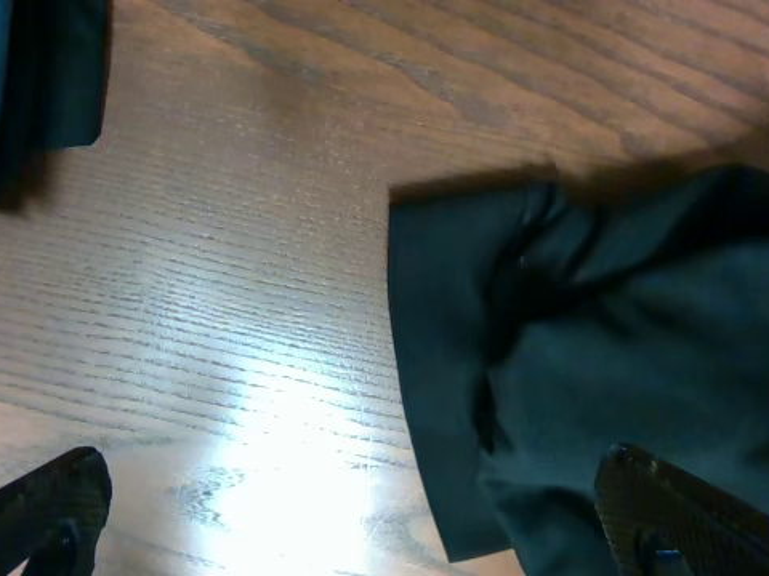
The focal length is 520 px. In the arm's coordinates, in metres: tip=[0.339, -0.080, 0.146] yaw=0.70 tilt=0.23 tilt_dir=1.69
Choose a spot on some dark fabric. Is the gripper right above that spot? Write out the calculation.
Dark fabric: at (644, 322)
Where the gripper would land: (309, 273)
Offset right in the picture ≈ 0.140 m
Offset up in the picture ≈ -0.012 m
Picture right, in the arm's axes = (cos(yaw), sin(yaw)) = (cos(0.70), sin(0.70)) = (0.765, 0.644)
Picture up, in the arm's axes = (-sin(yaw), cos(yaw)) = (-0.644, 0.765)
Move = offset right × picture right + offset up × picture up = 0.140 × (0.765, 0.644) + (-0.012) × (-0.644, 0.765) = (0.115, 0.081) m
Goal = tip + move = (0.339, -0.080) + (0.115, 0.081) = (0.454, 0.001) m
Distance to move = √(0.115² + 0.081²) = 0.141 m
Lined up (within 0.02 m)? 0.141 ≥ 0.02, so no
